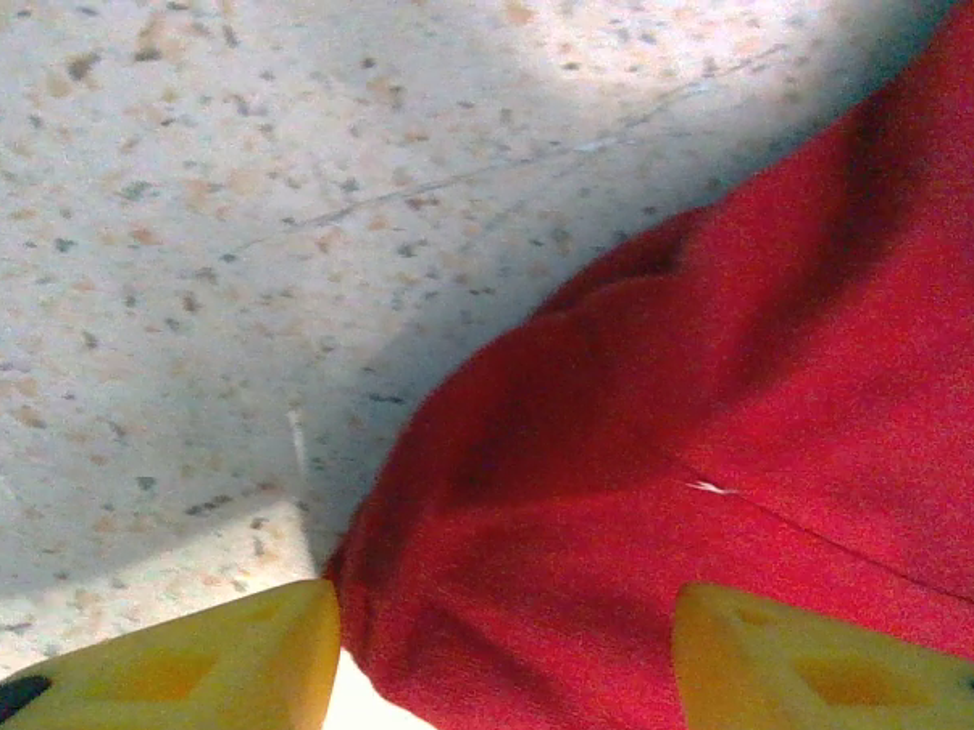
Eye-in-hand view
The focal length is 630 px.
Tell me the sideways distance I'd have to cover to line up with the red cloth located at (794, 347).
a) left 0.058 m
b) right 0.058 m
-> b) right 0.058 m
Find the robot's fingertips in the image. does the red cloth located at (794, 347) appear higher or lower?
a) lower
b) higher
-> b) higher
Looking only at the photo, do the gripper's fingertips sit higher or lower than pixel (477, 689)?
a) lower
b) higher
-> b) higher
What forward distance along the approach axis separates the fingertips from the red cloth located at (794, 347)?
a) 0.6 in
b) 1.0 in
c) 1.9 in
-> c) 1.9 in
